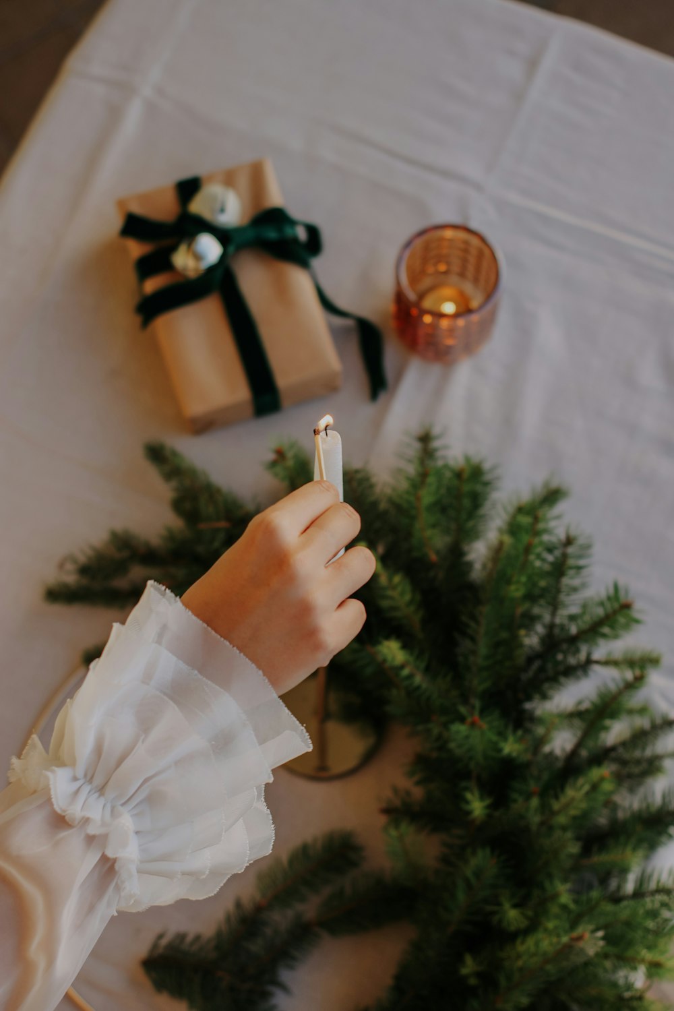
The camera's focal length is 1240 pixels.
How far off is the white taper candle @ x=329, y=457 from whoever took this picture? Use a full sentence.
Answer: From the look of it, the white taper candle @ x=329, y=457 is 0.60 meters from the camera.
depth of the kraft paper wrapping @ x=267, y=302
Use a full sentence.
Answer: From where the picture was taken, the kraft paper wrapping @ x=267, y=302 is about 0.95 meters away.
distance camera the spot at x=358, y=734
Use a full sentence.
Answer: In this image, the depth of the spot at x=358, y=734 is roughly 0.88 meters.
Could you estimate how far the amber glass votive holder @ x=447, y=292 is from the camera? Use a full sentence.
Answer: The camera sees the amber glass votive holder @ x=447, y=292 at a depth of 1.01 meters.
What's the camera's distance to the green velvet ribbon @ x=226, y=283? Use a full sentence.
Answer: From the lens, the green velvet ribbon @ x=226, y=283 is about 0.94 meters away.
From the camera, how far is the sheer fabric cuff @ x=168, y=755? Use a full sentence.
Answer: Seen from the camera, the sheer fabric cuff @ x=168, y=755 lies at a depth of 0.60 meters.
camera to the spot at x=429, y=149 distance pls
Use a full sentence.
Answer: The spot at x=429, y=149 has a depth from the camera of 1.03 meters.
Let me know the depth of the spot at x=449, y=52. Use a full sentence.
Answer: In camera coordinates, the spot at x=449, y=52 has a depth of 1.05 meters.
